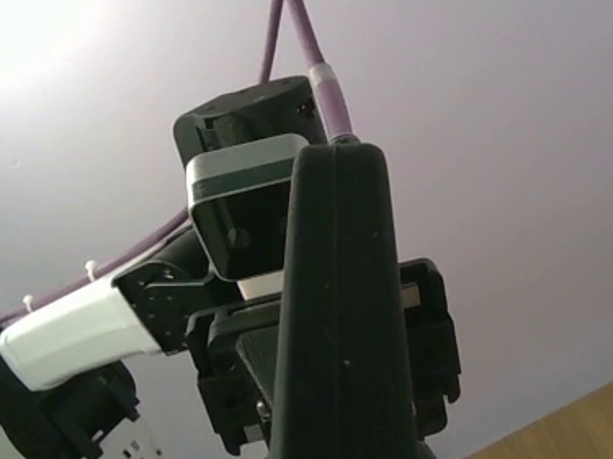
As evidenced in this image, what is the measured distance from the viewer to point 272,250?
0.22 meters

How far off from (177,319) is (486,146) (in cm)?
51.6

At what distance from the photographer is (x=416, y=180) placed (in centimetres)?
78.0

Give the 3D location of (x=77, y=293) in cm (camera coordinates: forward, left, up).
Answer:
(43.7, 15.3, -4.3)

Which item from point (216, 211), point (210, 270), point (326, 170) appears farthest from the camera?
point (210, 270)

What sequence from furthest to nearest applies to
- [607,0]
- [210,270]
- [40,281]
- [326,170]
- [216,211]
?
1. [40,281]
2. [607,0]
3. [210,270]
4. [216,211]
5. [326,170]

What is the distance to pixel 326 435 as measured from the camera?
62 mm

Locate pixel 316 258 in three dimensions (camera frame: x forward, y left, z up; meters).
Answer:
(0.080, -0.001, -0.004)

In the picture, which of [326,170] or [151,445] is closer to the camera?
[326,170]

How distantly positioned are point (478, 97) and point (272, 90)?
0.51 meters

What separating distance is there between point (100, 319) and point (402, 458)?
39.0cm

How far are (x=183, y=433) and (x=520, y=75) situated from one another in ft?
2.10

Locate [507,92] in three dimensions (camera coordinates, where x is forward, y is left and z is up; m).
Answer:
(0.749, -0.238, 0.162)

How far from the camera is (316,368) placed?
68 mm

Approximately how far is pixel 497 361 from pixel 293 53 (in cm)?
46.9

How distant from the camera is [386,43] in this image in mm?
748

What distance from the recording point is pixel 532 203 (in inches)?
30.55

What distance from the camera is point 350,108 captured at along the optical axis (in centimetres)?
76.7

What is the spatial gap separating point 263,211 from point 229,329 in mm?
53

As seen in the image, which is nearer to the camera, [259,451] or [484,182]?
[484,182]

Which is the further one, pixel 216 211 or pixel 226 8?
pixel 226 8

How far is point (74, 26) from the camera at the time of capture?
30.25 inches

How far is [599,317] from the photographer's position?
80.1 centimetres
